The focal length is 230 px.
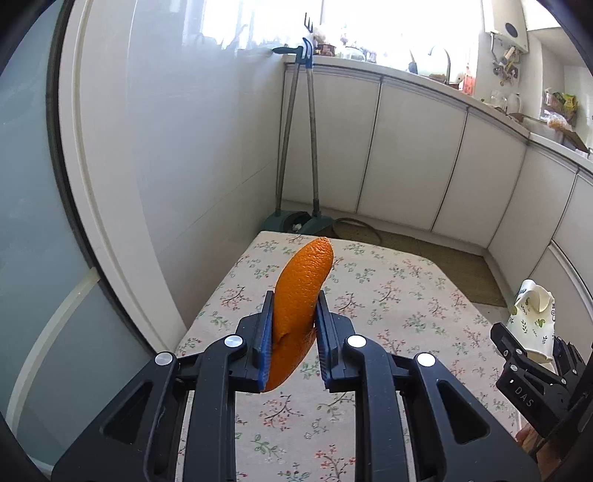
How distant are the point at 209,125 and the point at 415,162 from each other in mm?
819

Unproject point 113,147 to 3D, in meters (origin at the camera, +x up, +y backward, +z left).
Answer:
(0.088, -0.148, 0.171)

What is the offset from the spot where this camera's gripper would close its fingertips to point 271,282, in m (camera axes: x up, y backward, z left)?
(-0.041, -0.299, 0.046)

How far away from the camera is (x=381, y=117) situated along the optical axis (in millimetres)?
786

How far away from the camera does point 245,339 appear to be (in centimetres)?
8.0

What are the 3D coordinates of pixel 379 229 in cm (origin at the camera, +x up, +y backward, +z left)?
(6.6, -110.8, -42.4)

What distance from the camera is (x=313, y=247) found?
0.121 metres

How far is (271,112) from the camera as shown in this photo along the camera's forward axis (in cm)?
75.5

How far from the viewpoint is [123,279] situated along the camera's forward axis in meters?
0.193

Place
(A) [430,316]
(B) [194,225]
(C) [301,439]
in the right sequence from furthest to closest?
(B) [194,225]
(A) [430,316]
(C) [301,439]

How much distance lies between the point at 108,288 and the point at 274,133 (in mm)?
818

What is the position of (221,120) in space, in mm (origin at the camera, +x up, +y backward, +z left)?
(310, -501, 189)

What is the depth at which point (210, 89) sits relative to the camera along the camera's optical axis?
1.357 ft

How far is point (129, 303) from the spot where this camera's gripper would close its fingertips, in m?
0.208

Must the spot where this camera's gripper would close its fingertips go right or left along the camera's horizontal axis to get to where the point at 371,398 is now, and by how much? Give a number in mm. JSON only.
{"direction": "right", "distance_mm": 21}

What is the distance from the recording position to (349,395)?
262 millimetres

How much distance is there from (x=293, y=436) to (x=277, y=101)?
0.982 metres

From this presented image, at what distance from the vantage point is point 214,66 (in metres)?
0.385

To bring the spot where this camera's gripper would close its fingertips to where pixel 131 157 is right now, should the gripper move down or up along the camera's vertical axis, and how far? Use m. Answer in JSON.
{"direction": "up", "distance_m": 0.121}

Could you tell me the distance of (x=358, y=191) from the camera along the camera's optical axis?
99.8cm

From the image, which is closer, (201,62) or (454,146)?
(201,62)

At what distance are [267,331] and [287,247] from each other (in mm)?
428

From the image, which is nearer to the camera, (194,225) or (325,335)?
(325,335)

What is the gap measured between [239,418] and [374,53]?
5.710 ft

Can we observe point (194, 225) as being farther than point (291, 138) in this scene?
No

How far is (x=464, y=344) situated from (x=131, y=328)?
1.816 feet

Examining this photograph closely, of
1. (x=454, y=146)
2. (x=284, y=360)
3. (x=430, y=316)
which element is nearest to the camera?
(x=284, y=360)
